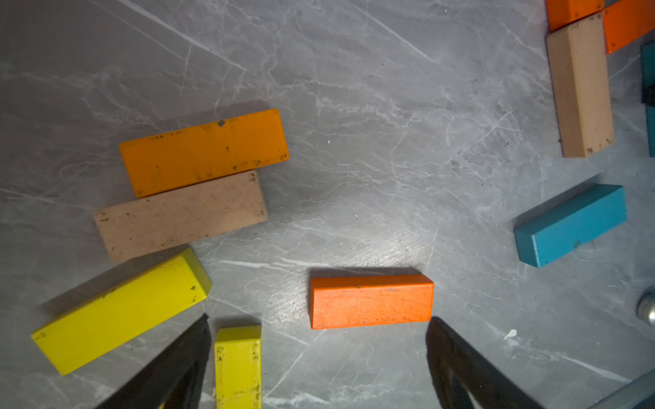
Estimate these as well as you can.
Distance from camera: which is greater, the tan plank @ <185, 215> or the orange plank @ <349, 301>?
the orange plank
Say the depth of the yellow plank @ <237, 347>. Roughly is fine.
roughly 0.14 m
how big is the tan plank @ <185, 215> lengthwise
Roughly is fine.
roughly 0.09 m
I'm curious how long the orange plank @ <349, 301> is. Roughly is fine.
roughly 0.09 m
Planning a pinch grasp on the tan plank @ <185, 215>: how wide is it? Roughly is fine.
roughly 0.03 m
The yellow block @ <135, 305> is how far from the camera? Roughly is fine.
roughly 0.13 m
